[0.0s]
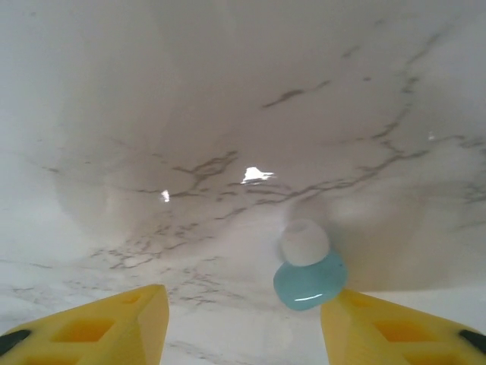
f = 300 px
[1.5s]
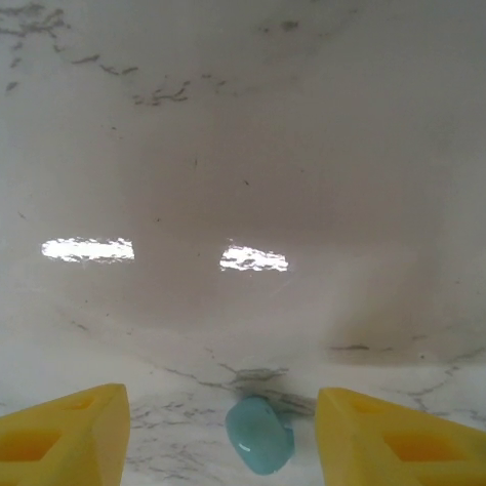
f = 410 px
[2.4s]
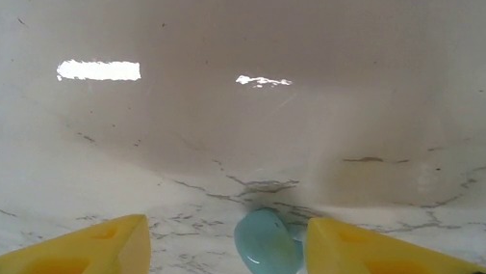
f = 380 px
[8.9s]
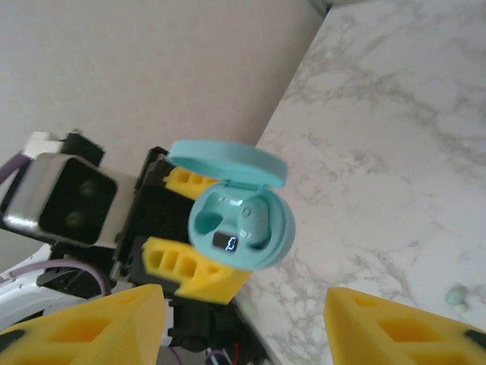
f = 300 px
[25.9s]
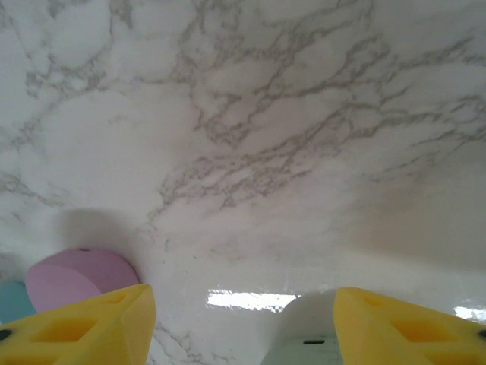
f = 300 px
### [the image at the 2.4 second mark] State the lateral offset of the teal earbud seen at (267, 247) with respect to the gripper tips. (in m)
0.010 metres right, approximately.

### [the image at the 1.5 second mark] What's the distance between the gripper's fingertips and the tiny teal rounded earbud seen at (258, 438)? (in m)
About 0.021 metres from the tiny teal rounded earbud seen at (258, 438).

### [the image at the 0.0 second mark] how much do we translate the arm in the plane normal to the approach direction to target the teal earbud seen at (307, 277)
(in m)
Move 0.018 metres right and 0.012 metres up to align with the teal earbud seen at (307, 277).

